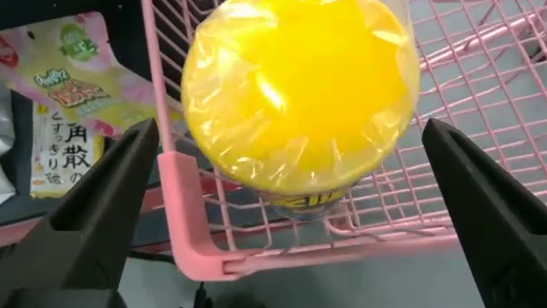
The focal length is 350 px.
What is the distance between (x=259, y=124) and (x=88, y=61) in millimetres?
288

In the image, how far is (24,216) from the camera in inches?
20.87

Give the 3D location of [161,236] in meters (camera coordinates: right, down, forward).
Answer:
(-0.292, 0.216, 0.905)

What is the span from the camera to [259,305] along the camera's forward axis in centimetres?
92.1

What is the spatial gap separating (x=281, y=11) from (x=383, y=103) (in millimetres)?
39

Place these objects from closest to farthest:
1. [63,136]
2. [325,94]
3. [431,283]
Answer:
[325,94]
[63,136]
[431,283]

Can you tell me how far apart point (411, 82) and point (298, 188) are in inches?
1.65

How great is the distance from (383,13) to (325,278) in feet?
2.81

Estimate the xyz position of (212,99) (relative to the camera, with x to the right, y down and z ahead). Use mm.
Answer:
(-17, -15, 96)

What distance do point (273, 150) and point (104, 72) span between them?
287 millimetres

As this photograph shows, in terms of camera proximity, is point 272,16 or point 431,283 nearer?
point 272,16

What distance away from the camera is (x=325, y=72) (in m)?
0.09

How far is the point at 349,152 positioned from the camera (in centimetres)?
9.1

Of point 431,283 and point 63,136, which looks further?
point 431,283

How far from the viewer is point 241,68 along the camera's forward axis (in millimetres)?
94

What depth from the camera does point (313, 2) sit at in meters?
0.10

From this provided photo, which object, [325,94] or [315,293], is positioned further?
[315,293]

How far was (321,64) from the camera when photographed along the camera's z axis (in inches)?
3.64

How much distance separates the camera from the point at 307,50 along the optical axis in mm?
94

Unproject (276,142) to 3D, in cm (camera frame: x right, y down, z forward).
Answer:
(0.1, -0.3, 9.2)

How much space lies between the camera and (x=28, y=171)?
540 millimetres

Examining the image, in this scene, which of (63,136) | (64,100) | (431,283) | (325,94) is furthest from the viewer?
(431,283)

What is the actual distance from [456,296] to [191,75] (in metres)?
0.87
